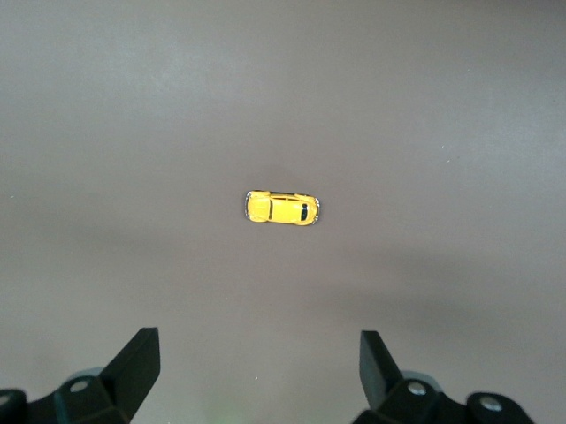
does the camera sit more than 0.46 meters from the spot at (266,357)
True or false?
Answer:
True
